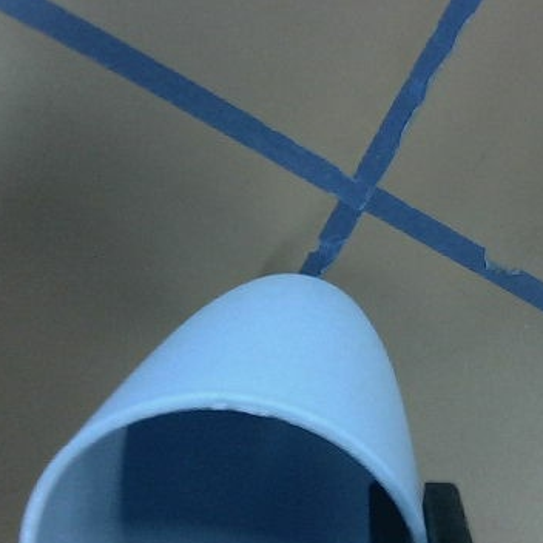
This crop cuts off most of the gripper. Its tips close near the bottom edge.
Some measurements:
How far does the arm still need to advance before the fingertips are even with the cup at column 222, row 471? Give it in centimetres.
5.1 cm
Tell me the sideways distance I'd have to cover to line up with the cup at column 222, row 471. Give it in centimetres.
Left 5.2 cm
